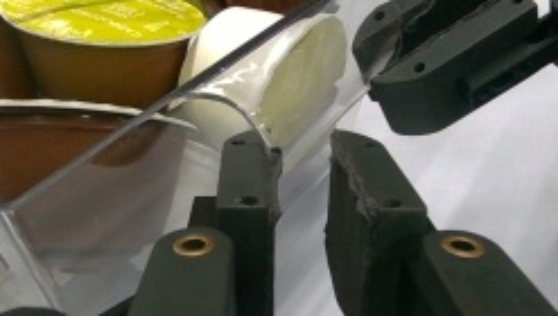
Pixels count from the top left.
Input: Less than 0.2 m from the camera: is that where pixel (419, 32) is? (yes/no)
Output: Yes.
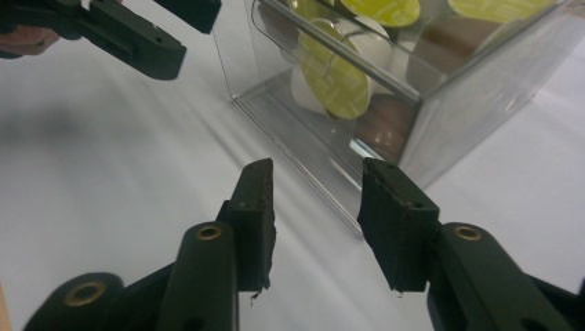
Input: Less than 0.4 m from the camera: is that where pixel (53, 229) is? (yes/no)
Output: Yes.
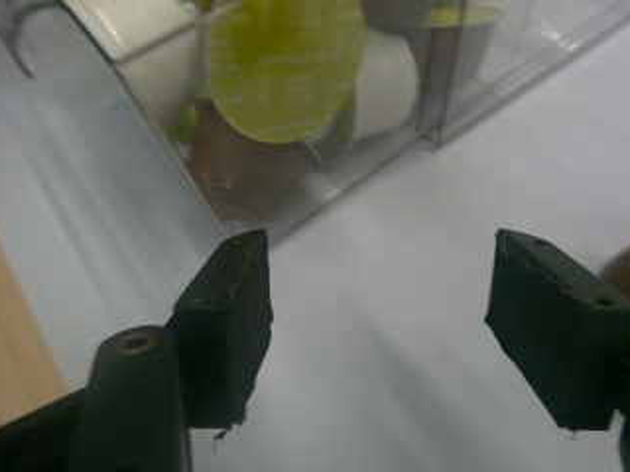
Input: Less than 0.12 m from the camera: is that where pixel (148, 211) is? (yes/no)
Output: No.
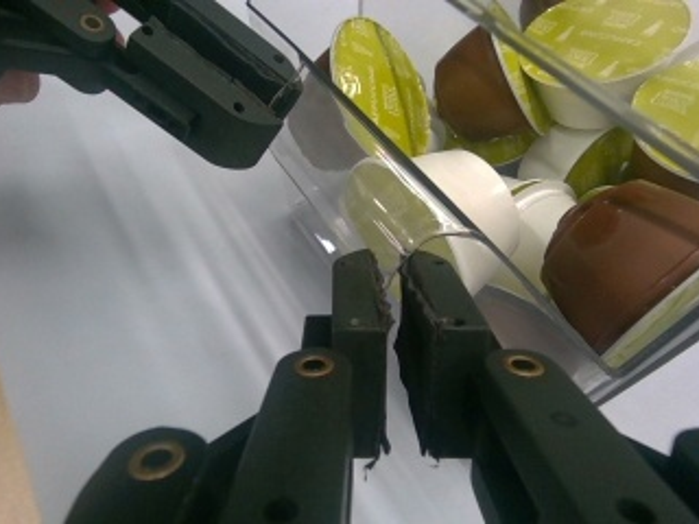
Input: Less than 0.4 m from the camera: is that where pixel (92, 448) is? (yes/no)
Output: Yes.
